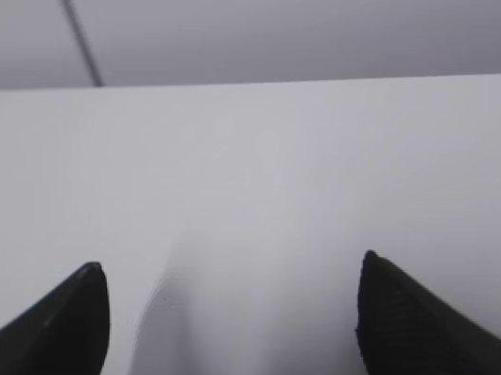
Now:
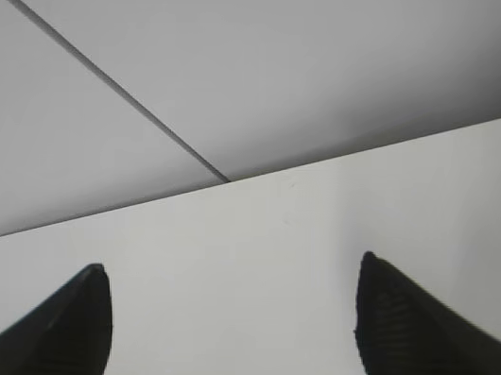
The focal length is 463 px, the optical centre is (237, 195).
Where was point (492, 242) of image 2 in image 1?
[363, 186]
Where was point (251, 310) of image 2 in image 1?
[33, 242]
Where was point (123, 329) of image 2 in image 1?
out of view
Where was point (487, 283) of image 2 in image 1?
[348, 229]
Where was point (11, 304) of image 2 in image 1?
out of view
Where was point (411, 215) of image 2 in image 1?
[275, 154]
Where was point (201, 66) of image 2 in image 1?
out of view
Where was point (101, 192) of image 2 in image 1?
out of view
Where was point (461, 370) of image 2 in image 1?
on the gripper
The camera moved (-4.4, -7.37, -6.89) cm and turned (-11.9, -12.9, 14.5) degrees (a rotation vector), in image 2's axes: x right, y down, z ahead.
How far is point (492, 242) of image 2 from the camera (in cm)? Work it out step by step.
Match in image 1: (363, 186)
Lens distortion: small
Corrected for the turn = (363, 186) rotated by (11.9, 12.9, -14.5) degrees = (470, 33)
Shift in y = 33 - 242 = -209 px
Pixels from centre = 33 - 195 = -162 px
Depth = (focal length × move down - pixels from centre × move ahead) / shift = (463 × (-7.37) - (-162) × (-6.89)) / (-209) = (-3412.31 - 1116.18) / (-209) = -4528.49 / (-209) = 21.7 cm
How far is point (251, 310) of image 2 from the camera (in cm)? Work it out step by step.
Match in image 1: (33, 242)
Lens distortion: small
Corrected for the turn = (33, 242) rotated by (11.9, 12.9, -14.5) degrees = (153, 180)
Shift in y = 180 - 310 = -130 px
Pixels from centre = 180 - 195 = -15 px
Depth = (focal length × move down - pixels from centre × move ahead) / shift = (463 × (-7.37) - (-15) × (-6.89)) / (-130) = (-3412.31 - 103.35) / (-130) = -3515.66 / (-130) = 27.0 cm
